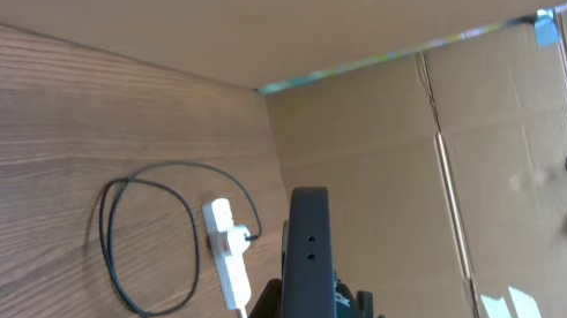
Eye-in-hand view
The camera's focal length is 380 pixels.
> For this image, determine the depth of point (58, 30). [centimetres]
49.2 centimetres
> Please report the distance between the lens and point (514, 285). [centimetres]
86.5 centimetres
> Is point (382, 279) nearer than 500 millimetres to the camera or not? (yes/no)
No
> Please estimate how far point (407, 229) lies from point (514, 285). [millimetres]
287 millimetres
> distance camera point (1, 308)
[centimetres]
38.1 centimetres
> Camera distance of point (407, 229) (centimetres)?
95.7 centimetres
